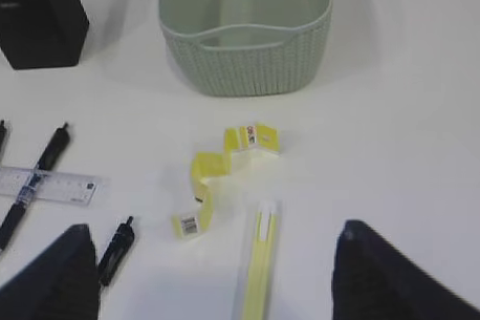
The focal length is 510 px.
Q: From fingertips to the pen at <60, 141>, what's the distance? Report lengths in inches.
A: 15.2 in
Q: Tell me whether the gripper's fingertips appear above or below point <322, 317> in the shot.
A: above
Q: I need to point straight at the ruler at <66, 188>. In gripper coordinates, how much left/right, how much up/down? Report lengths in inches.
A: 4.7 in left; 6.2 in down
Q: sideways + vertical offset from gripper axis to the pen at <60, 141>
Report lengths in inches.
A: 5.3 in left; 5.3 in down
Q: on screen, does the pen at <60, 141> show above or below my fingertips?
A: above
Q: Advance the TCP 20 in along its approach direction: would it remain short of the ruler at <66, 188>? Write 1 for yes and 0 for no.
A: 0
